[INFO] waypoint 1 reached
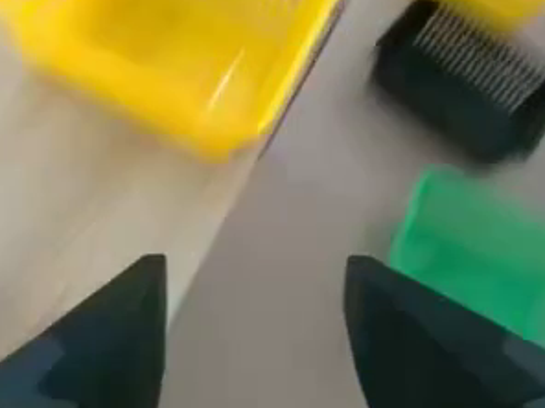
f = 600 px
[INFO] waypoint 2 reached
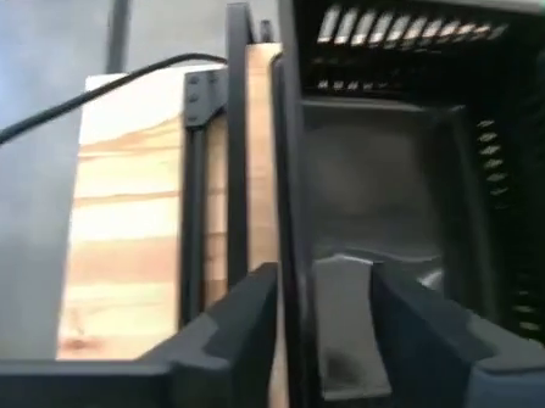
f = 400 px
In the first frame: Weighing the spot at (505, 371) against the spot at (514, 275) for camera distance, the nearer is the spot at (505, 371).
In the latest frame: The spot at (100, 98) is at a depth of 0.442 m.
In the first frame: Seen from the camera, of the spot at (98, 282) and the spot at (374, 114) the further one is the spot at (374, 114).
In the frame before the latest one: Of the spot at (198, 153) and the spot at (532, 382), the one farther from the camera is the spot at (198, 153).
